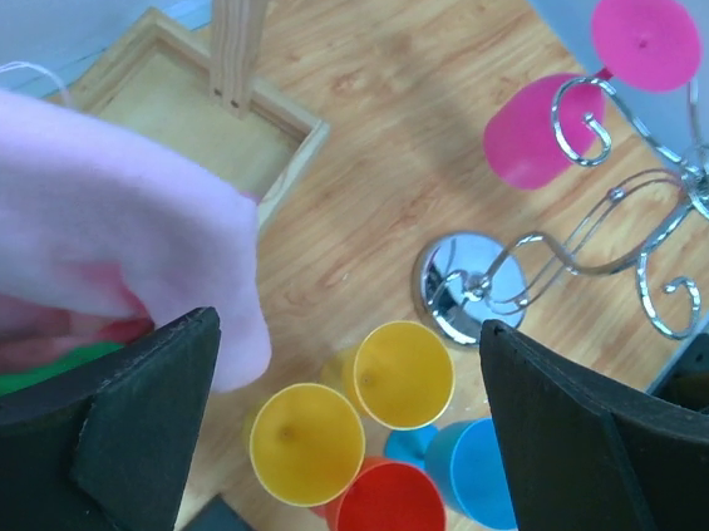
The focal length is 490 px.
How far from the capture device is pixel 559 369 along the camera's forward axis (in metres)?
0.100

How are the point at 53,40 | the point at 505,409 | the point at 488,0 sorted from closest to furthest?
the point at 505,409
the point at 53,40
the point at 488,0

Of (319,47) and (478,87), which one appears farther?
(478,87)

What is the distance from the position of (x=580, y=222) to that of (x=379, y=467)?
0.462 meters

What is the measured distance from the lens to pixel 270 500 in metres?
0.483

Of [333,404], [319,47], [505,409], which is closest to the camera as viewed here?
[505,409]

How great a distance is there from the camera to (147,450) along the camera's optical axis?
0.327ft

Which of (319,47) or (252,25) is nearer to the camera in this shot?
(252,25)

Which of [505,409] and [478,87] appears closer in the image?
[505,409]

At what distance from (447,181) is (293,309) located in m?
0.265

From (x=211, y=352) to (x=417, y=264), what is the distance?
0.464 meters

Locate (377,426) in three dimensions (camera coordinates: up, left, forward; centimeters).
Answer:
(-17.4, -2.4, 53.1)

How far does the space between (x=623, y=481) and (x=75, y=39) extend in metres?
0.639

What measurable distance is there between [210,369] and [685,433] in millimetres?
115

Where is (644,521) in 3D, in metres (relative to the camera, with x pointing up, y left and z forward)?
(-0.035, -0.039, 0.067)

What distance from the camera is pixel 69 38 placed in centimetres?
52.4

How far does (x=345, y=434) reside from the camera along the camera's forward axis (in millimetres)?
377

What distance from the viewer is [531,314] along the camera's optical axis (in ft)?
2.039

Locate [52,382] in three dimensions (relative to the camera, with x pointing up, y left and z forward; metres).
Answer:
(-0.021, 0.055, 0.088)

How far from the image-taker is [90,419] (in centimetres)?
7.8

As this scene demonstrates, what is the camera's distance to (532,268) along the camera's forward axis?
64.0cm

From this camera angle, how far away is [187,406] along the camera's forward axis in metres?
0.124

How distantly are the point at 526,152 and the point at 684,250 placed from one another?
18.30 inches
